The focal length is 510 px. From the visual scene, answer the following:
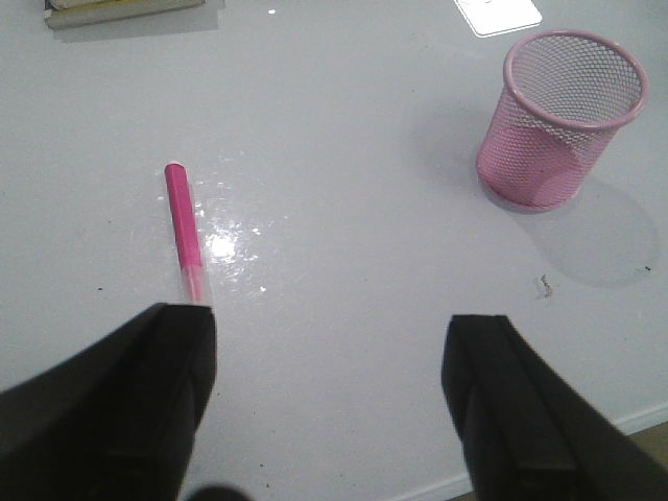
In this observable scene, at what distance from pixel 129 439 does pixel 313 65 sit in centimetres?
44.2

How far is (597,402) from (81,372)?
0.33 m

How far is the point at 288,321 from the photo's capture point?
35.1 cm

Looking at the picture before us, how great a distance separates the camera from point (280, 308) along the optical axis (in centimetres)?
35.6

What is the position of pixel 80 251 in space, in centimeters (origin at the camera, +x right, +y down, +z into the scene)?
(-18.7, 1.7, 38.1)

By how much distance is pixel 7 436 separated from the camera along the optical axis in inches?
2.57

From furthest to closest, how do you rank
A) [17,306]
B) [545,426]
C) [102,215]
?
1. [102,215]
2. [17,306]
3. [545,426]

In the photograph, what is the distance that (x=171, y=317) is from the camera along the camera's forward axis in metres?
0.10

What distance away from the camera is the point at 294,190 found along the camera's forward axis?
1.334 feet

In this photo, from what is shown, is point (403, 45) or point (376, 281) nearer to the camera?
point (376, 281)

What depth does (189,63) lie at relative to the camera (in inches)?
18.91

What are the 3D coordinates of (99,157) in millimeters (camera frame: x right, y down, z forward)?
(-194, -58, 425)

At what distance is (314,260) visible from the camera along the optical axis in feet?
1.23

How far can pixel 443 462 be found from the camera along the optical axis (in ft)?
1.01

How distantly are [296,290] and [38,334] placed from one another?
17.6 cm

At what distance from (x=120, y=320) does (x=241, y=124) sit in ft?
0.62

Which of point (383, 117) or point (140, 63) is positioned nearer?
point (383, 117)

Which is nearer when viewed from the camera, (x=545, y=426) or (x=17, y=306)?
(x=545, y=426)

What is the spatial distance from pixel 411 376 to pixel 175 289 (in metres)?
0.17

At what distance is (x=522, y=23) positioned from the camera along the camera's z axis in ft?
1.65

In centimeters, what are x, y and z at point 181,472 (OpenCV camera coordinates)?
(-2.7, 4.2, 8.9)

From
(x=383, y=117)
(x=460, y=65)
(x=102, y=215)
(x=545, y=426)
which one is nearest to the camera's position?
(x=545, y=426)

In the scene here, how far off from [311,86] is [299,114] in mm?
35
